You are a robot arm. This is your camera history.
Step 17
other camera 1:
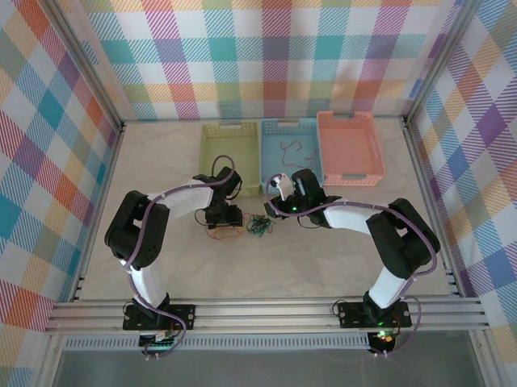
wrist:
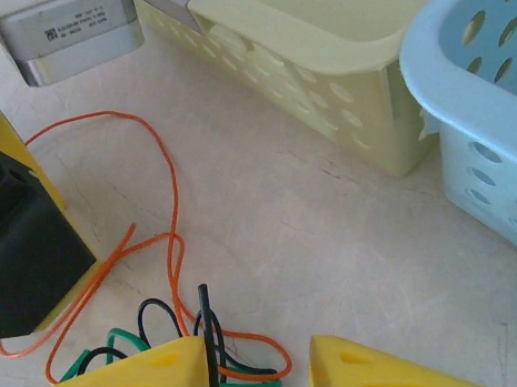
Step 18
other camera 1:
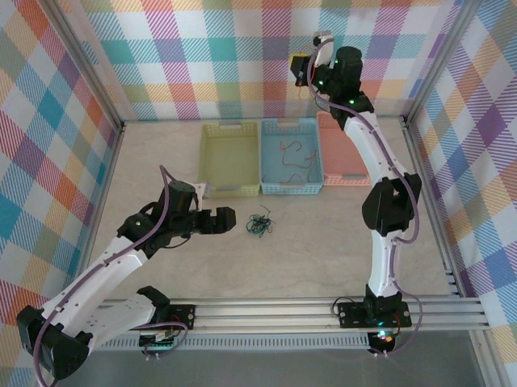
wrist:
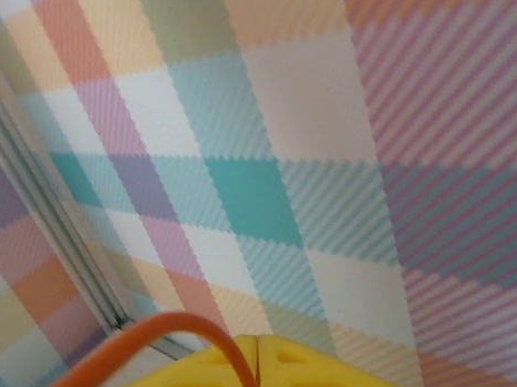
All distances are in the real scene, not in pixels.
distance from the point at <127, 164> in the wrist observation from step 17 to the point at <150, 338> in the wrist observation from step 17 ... 89 millimetres
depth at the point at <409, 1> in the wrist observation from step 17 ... 199 millimetres
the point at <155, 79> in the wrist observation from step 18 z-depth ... 384 millimetres
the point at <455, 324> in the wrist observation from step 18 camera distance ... 319 millimetres
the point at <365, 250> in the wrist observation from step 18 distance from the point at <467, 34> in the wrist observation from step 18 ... 173 millimetres
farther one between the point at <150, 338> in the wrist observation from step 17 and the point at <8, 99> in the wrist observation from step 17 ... the point at <8, 99> in the wrist observation from step 17
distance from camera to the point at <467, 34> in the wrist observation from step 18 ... 213 millimetres
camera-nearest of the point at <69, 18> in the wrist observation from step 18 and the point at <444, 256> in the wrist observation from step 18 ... the point at <444, 256> in the wrist observation from step 18
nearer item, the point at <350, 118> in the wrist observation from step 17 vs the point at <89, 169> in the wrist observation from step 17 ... the point at <350, 118> in the wrist observation from step 17
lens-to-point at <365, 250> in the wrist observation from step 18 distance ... 335 millimetres
